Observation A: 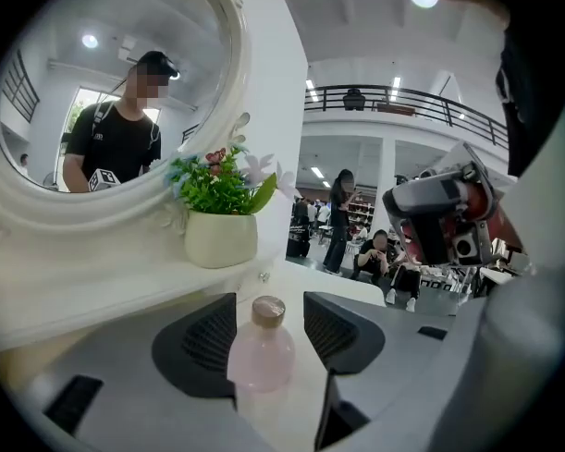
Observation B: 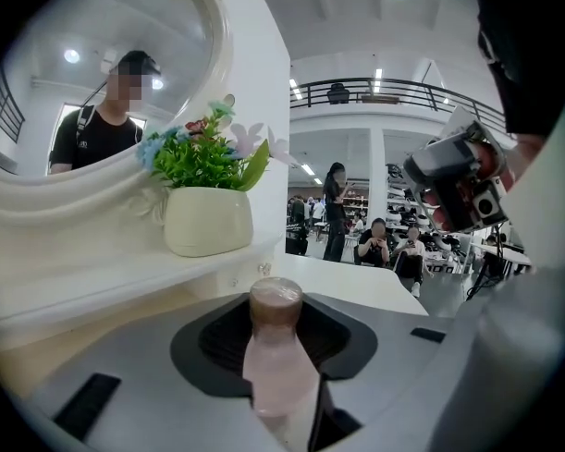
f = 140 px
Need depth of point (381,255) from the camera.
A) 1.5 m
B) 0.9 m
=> A) 1.5 m
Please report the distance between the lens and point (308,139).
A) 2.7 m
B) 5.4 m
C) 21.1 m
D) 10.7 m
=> A) 2.7 m
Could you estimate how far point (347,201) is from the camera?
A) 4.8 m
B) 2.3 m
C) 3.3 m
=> A) 4.8 m
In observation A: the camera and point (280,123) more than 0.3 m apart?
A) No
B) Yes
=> B) Yes
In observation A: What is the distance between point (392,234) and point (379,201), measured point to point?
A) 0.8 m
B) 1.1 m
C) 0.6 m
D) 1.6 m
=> C) 0.6 m
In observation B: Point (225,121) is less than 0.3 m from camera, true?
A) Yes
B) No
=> A) Yes
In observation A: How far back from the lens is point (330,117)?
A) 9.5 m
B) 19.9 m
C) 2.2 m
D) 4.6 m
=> C) 2.2 m
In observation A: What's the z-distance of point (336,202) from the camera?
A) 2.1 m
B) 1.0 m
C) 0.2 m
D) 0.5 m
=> A) 2.1 m
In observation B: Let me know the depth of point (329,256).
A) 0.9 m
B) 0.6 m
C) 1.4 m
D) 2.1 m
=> D) 2.1 m
